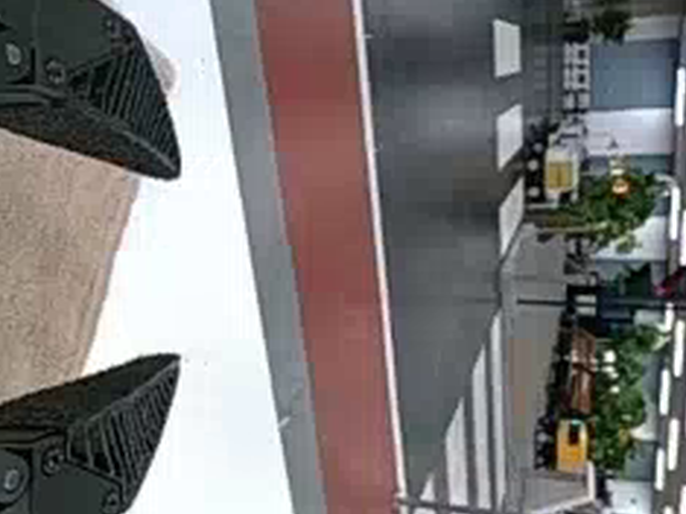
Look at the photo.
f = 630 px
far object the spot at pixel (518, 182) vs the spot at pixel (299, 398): The spot at pixel (518, 182).
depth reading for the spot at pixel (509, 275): 6.55 m.
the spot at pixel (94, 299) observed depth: 0.32 m.
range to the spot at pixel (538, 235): 8.60 m.
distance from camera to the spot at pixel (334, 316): 2.69 m.
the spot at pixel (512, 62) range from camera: 7.11 m.
